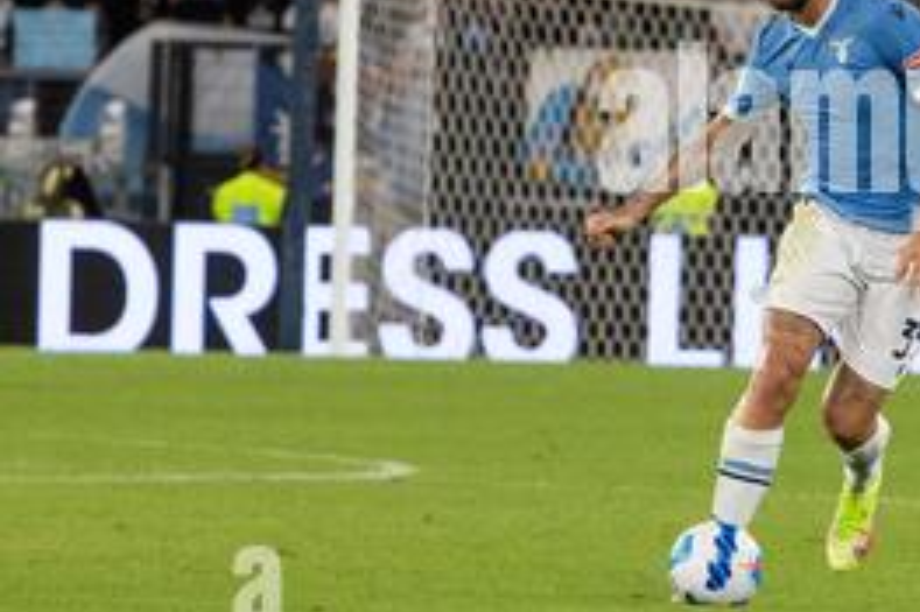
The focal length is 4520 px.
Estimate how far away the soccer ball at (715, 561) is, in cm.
1281.2
